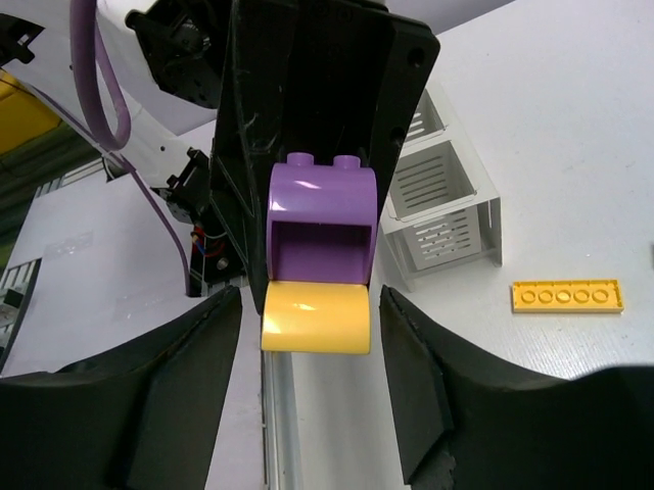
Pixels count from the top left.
If the two objects were slid sideways until they lined up along the camera's line of sight, which would block the other from view, the yellow lego at (594, 295) or the purple lego at (321, 240)? the purple lego
To carry something from the purple lego at (321, 240) over to the yellow lego at (594, 295), which direction in the camera image does the arm travel, left or right? right
If the gripper drifted off the yellow lego at (594, 295) and ended up over the purple lego at (321, 240), which way did it drift, right or left? left
Suppose a depth-based mist overlay is applied to the picture. Which of the yellow lego at (594, 295) or the purple lego at (321, 240) would be hidden more by the mist? the yellow lego
